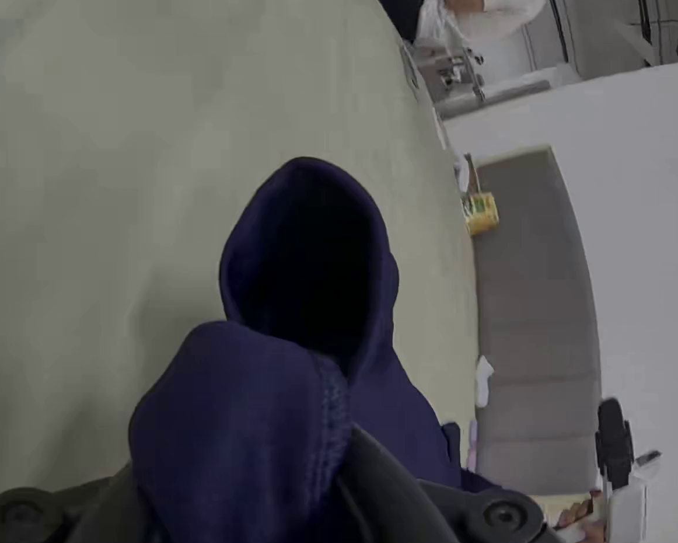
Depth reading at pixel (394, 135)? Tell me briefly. The distance from the camera to pixel (394, 135) is 51.4 cm.
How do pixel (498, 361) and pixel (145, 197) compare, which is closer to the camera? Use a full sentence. In this photo, of pixel (498, 361) and pixel (145, 197), the one closer to the camera is pixel (145, 197).
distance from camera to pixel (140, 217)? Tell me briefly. Measured from the camera, pixel (140, 217) is 13.4 cm away.
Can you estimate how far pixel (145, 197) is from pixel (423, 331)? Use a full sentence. The direct distance between pixel (423, 331) and pixel (145, 197) works out to 43.6 cm.
